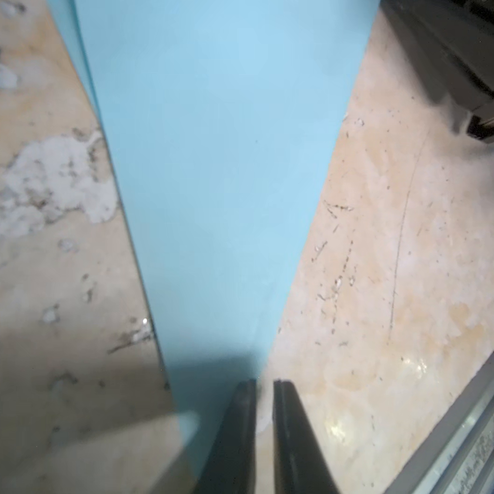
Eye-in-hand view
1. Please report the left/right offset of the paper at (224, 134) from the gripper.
0.6 in left
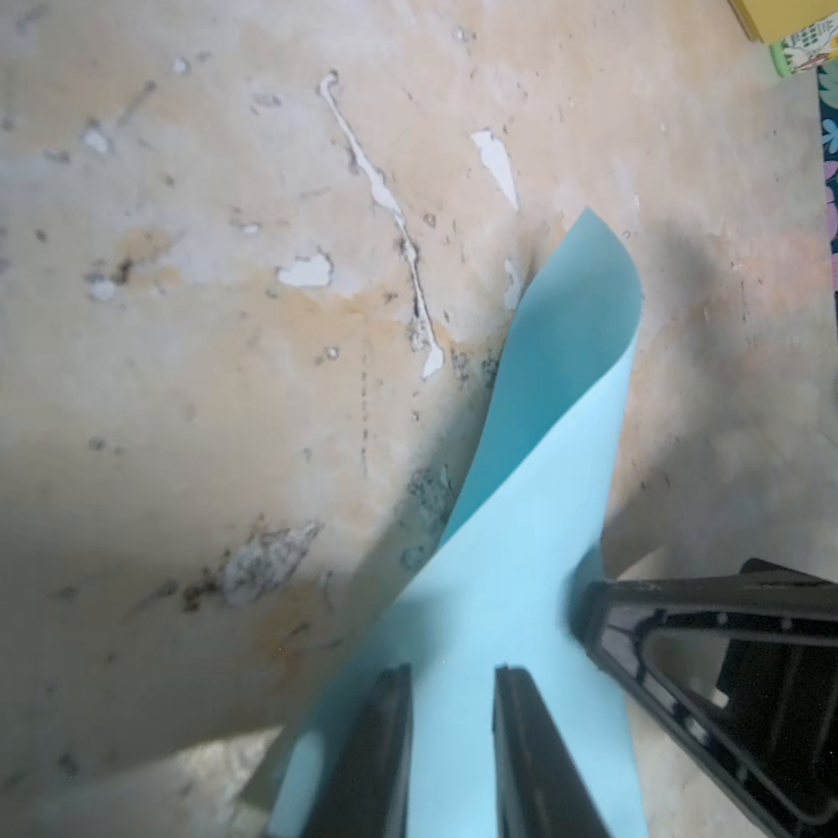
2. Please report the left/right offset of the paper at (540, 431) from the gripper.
0.7 in right
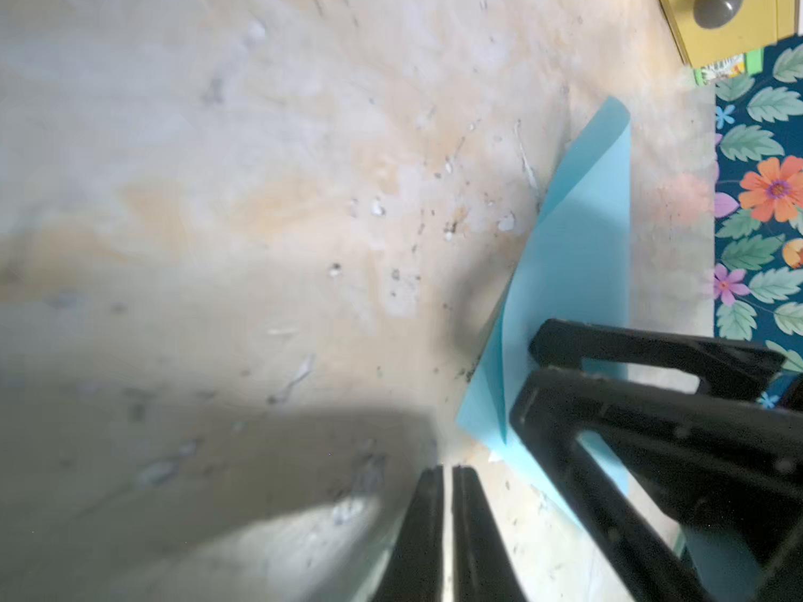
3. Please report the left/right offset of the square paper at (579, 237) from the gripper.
2.0 in right
